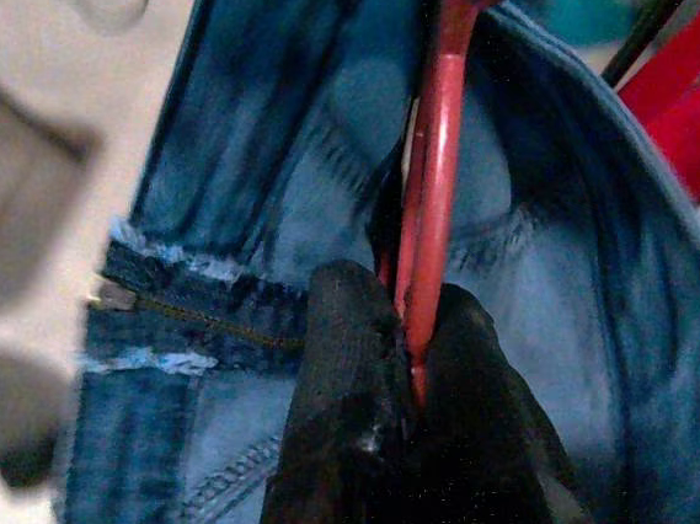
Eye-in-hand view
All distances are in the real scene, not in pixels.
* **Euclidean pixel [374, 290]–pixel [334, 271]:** 0.009 metres
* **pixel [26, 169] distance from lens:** 0.881 metres
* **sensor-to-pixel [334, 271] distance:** 0.082 metres
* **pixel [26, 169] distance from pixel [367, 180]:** 0.968 metres
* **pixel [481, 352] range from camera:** 0.067 metres
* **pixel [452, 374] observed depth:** 0.066 metres
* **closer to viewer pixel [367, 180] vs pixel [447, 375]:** pixel [447, 375]
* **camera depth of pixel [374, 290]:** 0.076 metres
